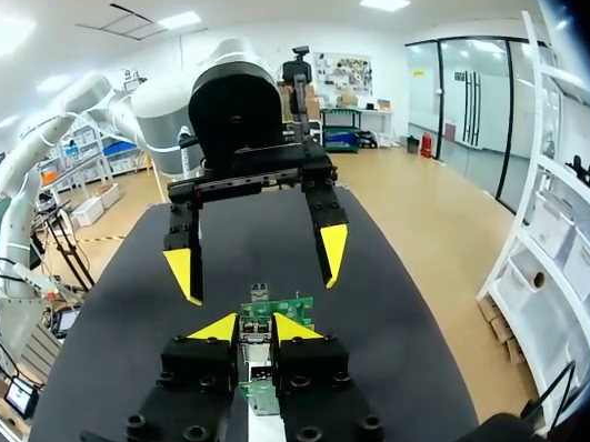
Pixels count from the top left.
the point at 78,179 depth value = 3.4 meters.
the point at 136,384 observed depth = 0.2 meters.
straight-line distance the point at 136,384 to the point at 387,350 = 0.4 meters.
the point at 387,350 camera distance = 0.3 meters.
depth to the point at 356,138 = 3.8 meters.
the point at 311,60 z-depth = 3.5 meters.
the point at 381,151 to the point at 76,334 depth separation = 3.6 meters.
